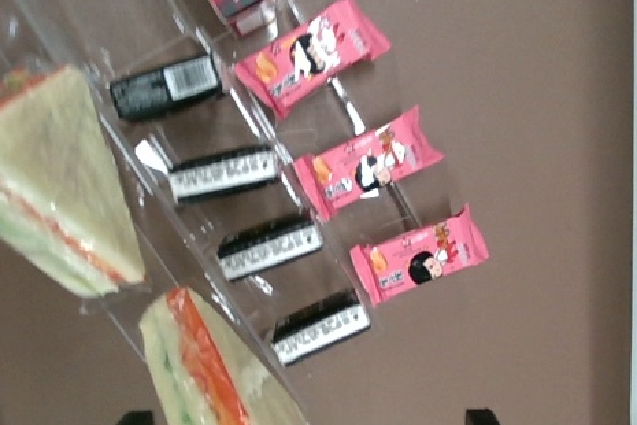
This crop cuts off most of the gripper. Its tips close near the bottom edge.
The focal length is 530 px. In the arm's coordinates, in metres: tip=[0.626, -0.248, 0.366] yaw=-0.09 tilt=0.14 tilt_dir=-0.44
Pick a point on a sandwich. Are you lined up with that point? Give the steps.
Sandwich: at (237, 424)
Spot straight below the gripper: (295, 255)
Error right in the picture ~ -0.039 m
Error up in the picture ~ -0.080 m
Picture right, in the arm's axes = (cos(yaw), sin(yaw)) = (cos(-0.09), sin(-0.09)) = (0.996, -0.090)
Picture up, in the arm's axes = (-sin(yaw), cos(yaw)) = (0.090, 0.996)
Move = error right * picture right + error up * picture up = -0.039 * (0.996, -0.090) + (-0.080) * (0.090, 0.996) = (-0.046, -0.076) m
Target = tip + move = (0.626, -0.248) + (-0.046, -0.076) = (0.580, -0.324) m
Length of the move = sqrt((-0.046)**2 + (-0.076)**2) = 0.089 m
Lined up (within 0.02 m)? 0.089 >= 0.02, so no
